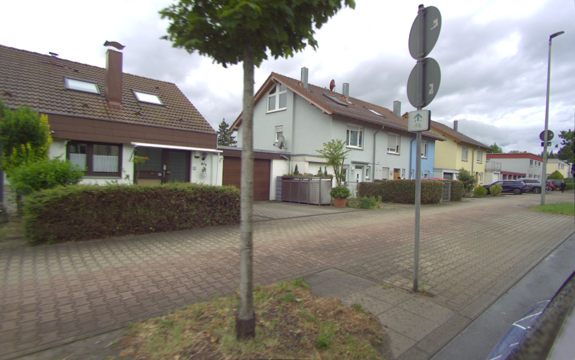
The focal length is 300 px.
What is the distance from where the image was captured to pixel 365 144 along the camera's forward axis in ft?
69.1

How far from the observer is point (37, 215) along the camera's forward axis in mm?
5149

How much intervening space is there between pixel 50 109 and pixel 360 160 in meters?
16.9

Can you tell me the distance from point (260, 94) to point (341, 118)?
17.4m

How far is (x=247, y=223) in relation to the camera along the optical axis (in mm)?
7684

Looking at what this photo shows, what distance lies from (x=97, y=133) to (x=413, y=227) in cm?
1072

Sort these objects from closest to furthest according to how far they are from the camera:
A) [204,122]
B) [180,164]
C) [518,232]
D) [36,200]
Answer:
[36,200], [518,232], [180,164], [204,122]

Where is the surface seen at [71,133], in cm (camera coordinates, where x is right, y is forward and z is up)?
(-714, 1000, 138)

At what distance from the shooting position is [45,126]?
9.53 metres

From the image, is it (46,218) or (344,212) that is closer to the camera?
(46,218)

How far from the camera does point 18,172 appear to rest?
562cm

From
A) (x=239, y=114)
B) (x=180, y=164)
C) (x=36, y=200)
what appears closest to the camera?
(x=36, y=200)

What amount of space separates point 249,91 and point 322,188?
1166cm

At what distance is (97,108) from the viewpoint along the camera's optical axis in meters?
11.3

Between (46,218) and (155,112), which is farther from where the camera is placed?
(155,112)

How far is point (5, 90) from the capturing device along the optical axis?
32.4 feet

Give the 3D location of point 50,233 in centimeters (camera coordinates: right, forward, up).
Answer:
(-411, 524, -97)

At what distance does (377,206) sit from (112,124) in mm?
10711

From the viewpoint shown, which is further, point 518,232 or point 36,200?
point 518,232

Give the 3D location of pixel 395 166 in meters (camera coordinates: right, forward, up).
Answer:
(8.89, 23.70, 0.77)

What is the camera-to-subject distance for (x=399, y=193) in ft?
49.8

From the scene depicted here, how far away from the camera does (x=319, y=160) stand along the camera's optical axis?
16.7 m

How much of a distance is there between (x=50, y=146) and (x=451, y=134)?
34.3 meters
